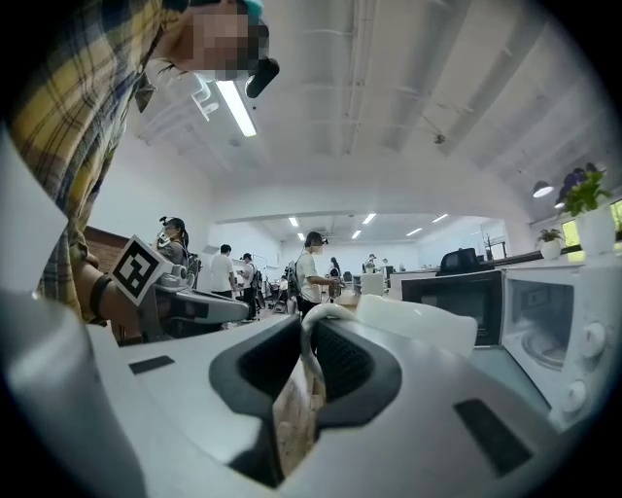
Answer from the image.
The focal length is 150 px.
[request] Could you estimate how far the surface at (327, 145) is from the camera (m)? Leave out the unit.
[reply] 2.56
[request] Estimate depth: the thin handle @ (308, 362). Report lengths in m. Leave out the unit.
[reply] 0.10
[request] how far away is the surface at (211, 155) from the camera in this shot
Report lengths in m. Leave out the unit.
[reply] 2.30
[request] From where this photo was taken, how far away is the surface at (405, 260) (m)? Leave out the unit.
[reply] 4.84
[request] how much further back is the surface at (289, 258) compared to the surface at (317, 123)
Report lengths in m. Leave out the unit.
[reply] 3.28
